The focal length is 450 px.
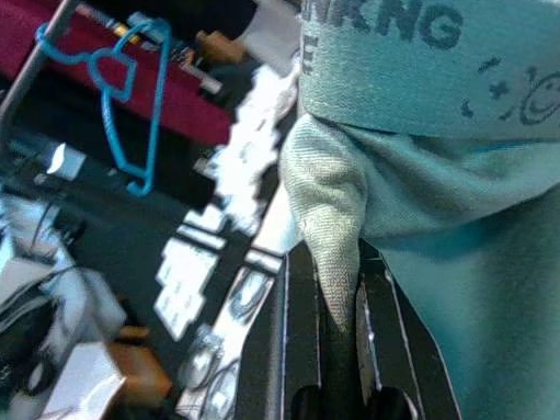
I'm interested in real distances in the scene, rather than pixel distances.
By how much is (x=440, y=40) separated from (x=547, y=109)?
0.045 m

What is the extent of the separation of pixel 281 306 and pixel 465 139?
61 millimetres

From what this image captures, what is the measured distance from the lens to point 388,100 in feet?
0.307

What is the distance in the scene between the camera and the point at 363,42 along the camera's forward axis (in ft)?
0.284

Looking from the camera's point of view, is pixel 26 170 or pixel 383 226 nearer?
pixel 383 226

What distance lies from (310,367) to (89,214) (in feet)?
2.022

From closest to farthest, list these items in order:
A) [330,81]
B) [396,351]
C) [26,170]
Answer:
[396,351] → [330,81] → [26,170]

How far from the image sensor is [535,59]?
96 mm

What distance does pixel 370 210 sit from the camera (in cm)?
10.4

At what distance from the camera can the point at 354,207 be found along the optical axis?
0.090 meters

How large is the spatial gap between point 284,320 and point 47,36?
0.626m

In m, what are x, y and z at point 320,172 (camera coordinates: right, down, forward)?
(0.008, -0.008, 0.090)

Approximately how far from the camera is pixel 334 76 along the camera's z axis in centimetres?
9.3

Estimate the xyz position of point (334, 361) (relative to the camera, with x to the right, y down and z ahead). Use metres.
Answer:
(0.009, 0.026, 0.076)

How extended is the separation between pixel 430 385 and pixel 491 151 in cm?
6.4

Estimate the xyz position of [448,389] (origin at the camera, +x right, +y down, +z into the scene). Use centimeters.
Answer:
(2.5, 2.7, 6.6)

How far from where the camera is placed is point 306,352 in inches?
2.72

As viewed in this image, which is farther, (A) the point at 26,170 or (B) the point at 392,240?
(A) the point at 26,170

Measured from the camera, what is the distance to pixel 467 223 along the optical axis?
0.395 feet

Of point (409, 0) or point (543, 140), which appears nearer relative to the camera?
point (409, 0)

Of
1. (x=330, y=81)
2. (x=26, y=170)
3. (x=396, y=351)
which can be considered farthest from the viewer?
(x=26, y=170)

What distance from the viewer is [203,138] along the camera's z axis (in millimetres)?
823
